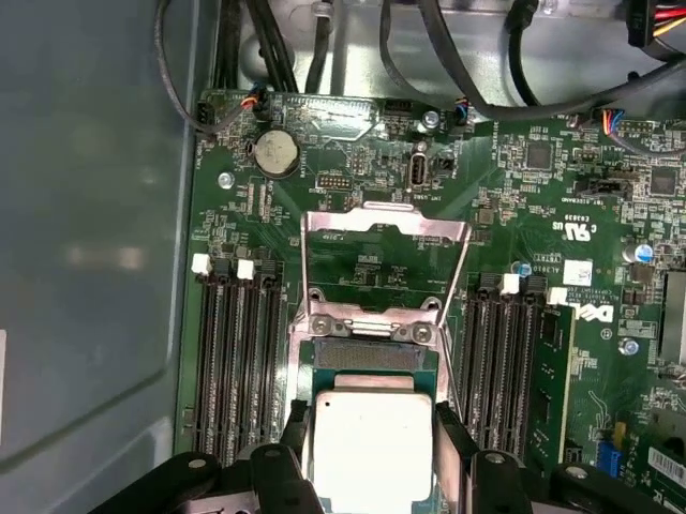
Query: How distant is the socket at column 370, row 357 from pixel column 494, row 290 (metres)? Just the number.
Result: 0.070
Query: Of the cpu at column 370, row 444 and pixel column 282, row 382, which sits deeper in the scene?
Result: pixel column 282, row 382
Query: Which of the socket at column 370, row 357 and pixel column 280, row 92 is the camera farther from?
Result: pixel column 280, row 92
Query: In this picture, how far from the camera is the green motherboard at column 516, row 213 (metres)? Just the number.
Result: 0.200
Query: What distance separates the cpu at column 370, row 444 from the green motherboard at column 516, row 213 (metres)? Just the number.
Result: 0.125
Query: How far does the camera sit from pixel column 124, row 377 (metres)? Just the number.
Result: 0.160
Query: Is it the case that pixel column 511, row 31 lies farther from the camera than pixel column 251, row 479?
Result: Yes
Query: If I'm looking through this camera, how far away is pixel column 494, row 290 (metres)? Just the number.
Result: 0.191
